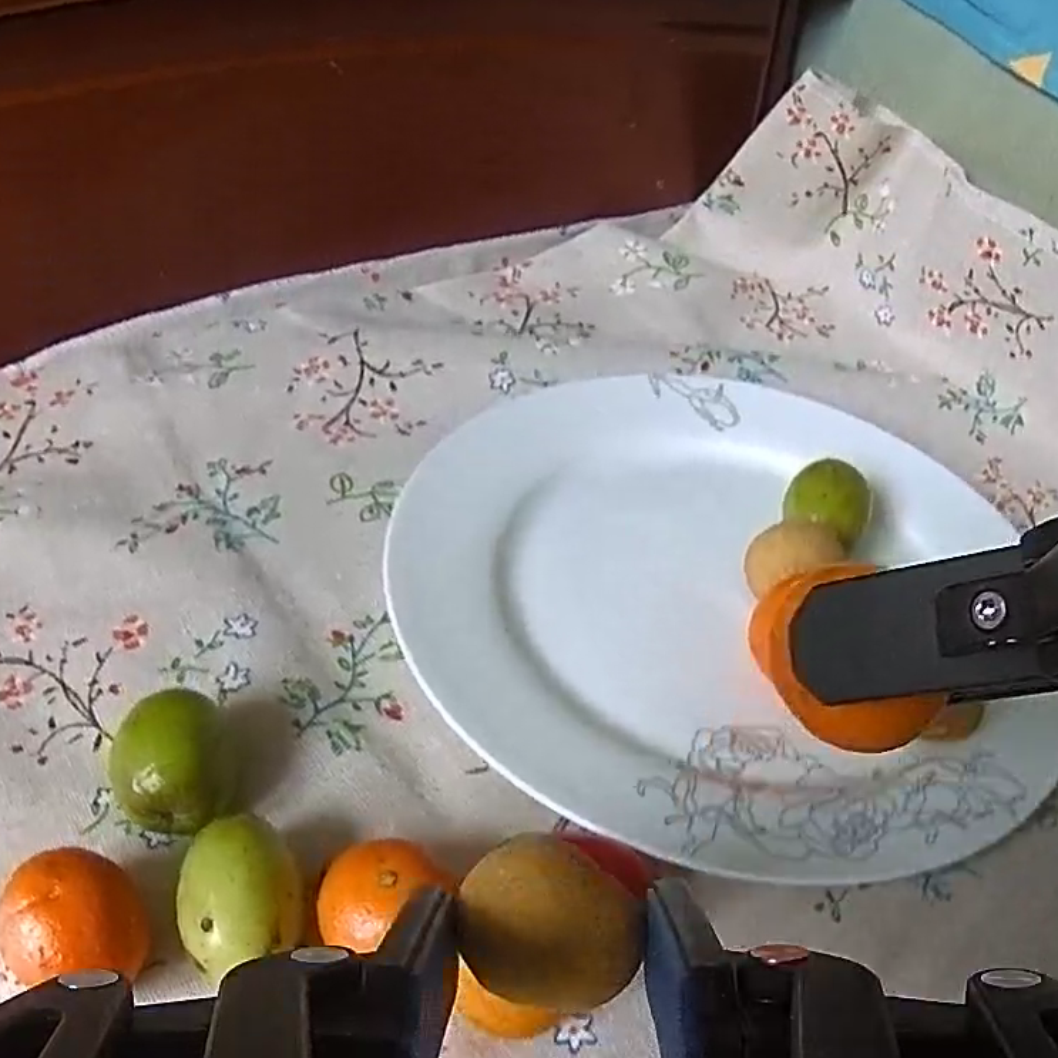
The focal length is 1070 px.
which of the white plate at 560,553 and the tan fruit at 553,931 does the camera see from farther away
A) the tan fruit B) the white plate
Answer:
B
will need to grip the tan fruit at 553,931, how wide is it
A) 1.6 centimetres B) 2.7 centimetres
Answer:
B
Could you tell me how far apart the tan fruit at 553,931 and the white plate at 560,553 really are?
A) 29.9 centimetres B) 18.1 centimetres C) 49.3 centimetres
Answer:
B
